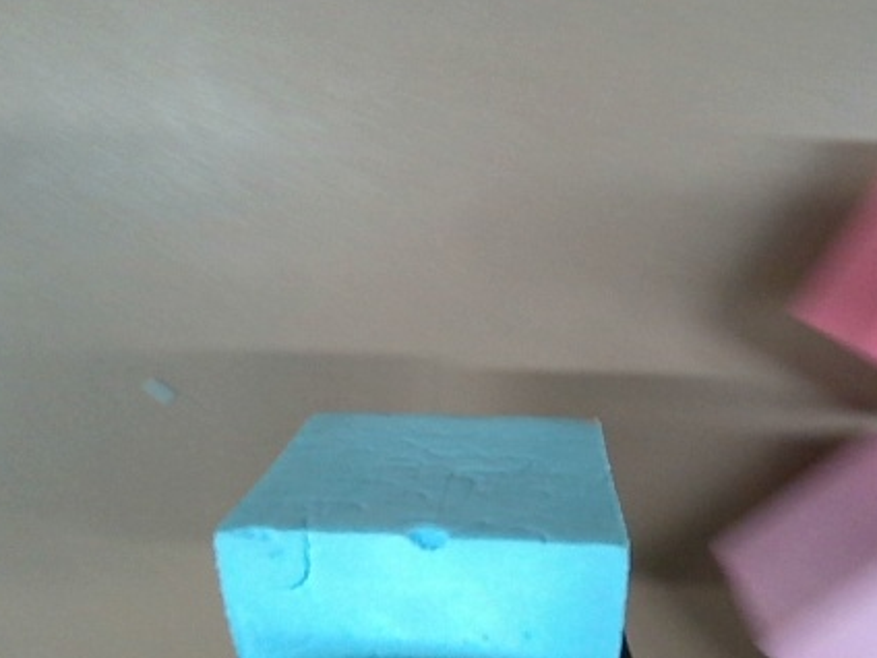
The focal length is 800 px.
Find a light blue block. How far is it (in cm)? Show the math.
Position in the image: (425, 570)
Edge pixels: (232, 632), (619, 642)
Apparent span = √((619 − 232)² + (642 − 632)²) = 387 px
Real span ≈ 6.0 cm
Distance from the camera = focal length × real span ÷ apparent span = 800 × 6.0 ÷ 387 = 12.4 cm
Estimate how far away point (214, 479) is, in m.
0.263
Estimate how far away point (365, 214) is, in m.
0.240
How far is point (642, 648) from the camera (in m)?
0.271
